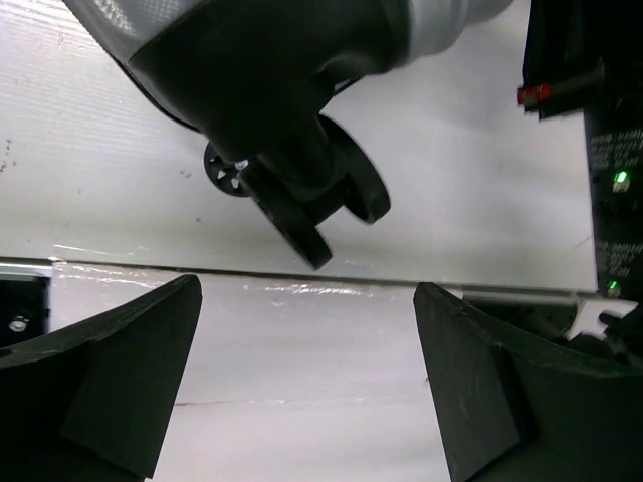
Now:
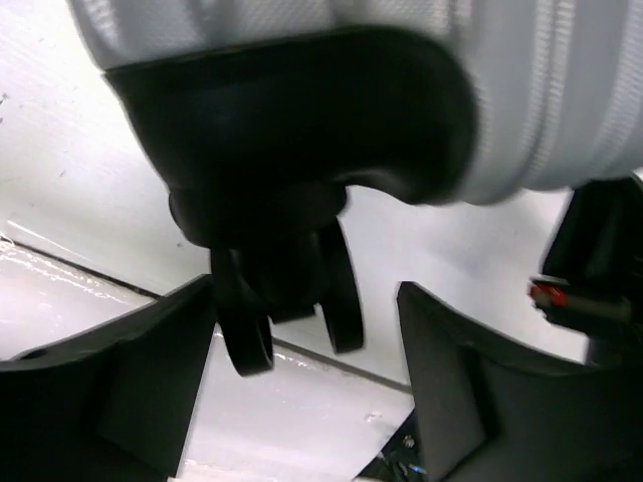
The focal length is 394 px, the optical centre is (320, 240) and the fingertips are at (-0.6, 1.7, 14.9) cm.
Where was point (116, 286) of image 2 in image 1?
[160, 272]
